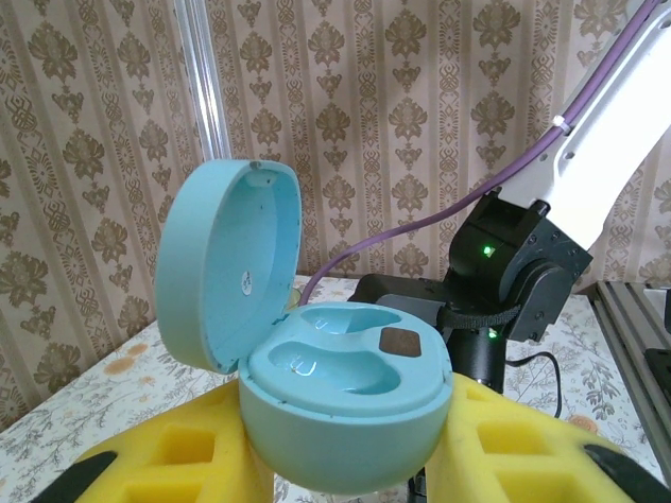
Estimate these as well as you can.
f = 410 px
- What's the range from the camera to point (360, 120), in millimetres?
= 754
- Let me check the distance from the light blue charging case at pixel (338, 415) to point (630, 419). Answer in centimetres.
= 50.5
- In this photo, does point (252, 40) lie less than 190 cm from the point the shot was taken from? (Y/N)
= Y.
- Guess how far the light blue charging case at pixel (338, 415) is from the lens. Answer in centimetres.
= 6.5
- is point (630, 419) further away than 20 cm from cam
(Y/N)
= Y.
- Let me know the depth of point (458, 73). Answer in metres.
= 0.673
